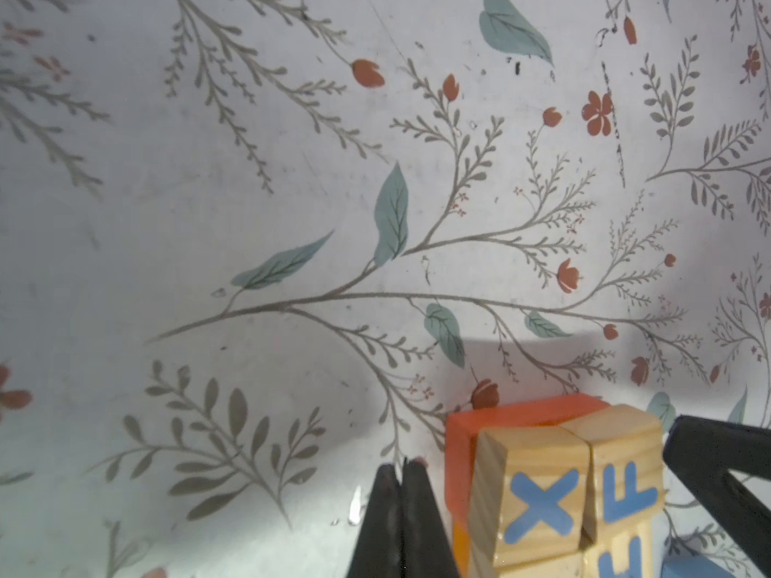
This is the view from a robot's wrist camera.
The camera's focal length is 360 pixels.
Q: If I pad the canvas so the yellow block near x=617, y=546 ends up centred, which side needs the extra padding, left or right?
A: Right.
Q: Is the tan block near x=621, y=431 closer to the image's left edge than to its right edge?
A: No.
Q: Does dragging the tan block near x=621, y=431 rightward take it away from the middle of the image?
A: Yes.
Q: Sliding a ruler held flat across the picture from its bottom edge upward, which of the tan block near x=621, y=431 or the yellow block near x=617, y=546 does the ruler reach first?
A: The yellow block.
